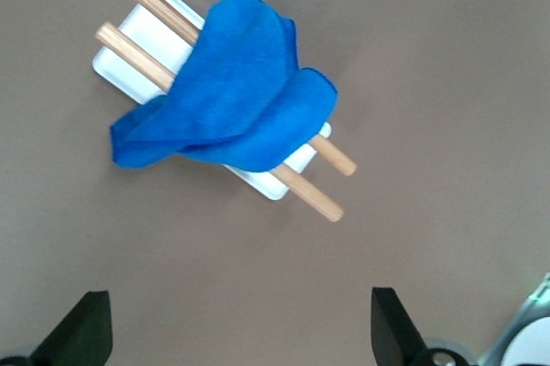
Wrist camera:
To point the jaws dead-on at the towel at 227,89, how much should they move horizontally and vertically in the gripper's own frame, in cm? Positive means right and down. -2.1, -7.9
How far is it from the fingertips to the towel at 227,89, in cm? 18.1
